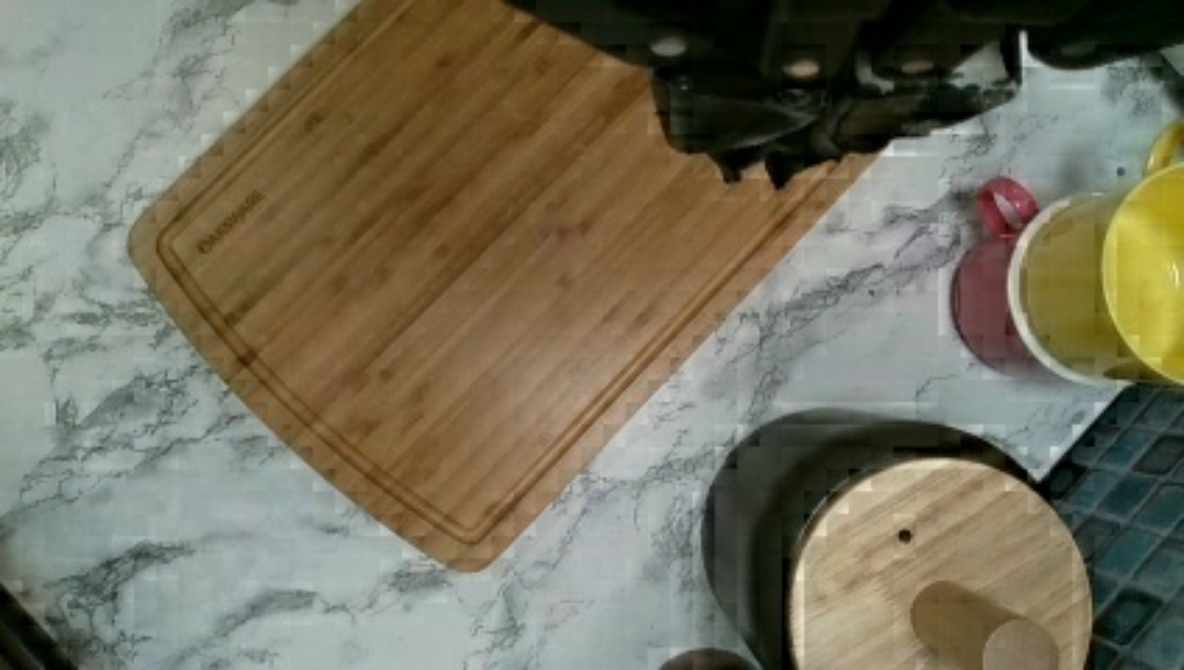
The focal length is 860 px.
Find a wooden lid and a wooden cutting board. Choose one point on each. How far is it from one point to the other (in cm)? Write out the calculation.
Wooden lid: at (939, 523), depth ~ 39.7 cm
Wooden cutting board: at (442, 258), depth ~ 52.5 cm
Difference across the image ~ 28.5 cm
Depth difference = 52.5 - 39.7 = 12.8 cm
Total distance = sqrt(difference across the image**2 + depth difference**2) = sqrt(28.5**2 + 12.8**2) = 31.2 cm
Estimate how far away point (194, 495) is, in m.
0.520
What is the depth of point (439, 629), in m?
0.526
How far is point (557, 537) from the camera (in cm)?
53.4
